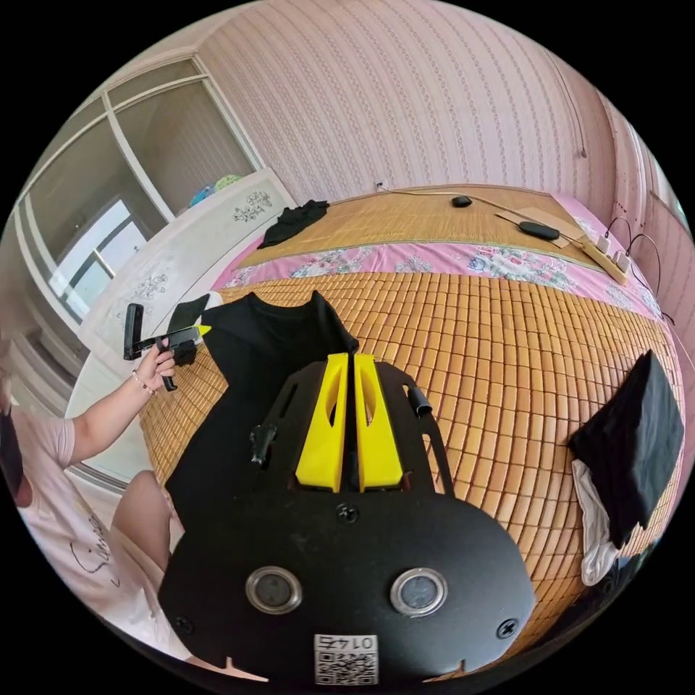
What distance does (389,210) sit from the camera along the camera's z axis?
0.77 m

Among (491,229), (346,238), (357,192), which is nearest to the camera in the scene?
(491,229)

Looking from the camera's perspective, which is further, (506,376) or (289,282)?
(289,282)

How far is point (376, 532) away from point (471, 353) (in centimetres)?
30.8

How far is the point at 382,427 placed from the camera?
0.07 m

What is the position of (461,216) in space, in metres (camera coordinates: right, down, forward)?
(0.397, -0.495, 0.554)

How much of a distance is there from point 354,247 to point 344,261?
89 mm

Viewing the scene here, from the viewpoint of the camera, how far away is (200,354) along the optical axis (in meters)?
0.58

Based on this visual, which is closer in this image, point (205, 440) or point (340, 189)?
point (205, 440)

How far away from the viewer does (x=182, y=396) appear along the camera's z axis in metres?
0.49

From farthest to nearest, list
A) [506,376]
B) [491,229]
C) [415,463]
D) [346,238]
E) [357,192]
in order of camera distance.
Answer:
[357,192], [346,238], [491,229], [506,376], [415,463]

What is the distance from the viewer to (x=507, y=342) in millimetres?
267

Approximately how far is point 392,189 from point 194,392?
149.5cm

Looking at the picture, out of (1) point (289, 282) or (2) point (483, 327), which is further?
(1) point (289, 282)

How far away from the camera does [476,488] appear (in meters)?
0.18

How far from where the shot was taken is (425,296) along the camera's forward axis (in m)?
0.39

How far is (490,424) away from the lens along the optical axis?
0.22 metres

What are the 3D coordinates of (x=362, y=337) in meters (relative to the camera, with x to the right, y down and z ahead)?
(0.023, -0.034, 0.380)

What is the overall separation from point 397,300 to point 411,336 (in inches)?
4.11

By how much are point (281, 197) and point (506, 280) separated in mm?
1658

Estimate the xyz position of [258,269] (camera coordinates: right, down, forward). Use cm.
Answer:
(-43.7, -41.1, 86.7)

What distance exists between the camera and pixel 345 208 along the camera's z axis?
1019 millimetres

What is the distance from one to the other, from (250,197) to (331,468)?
1683 mm
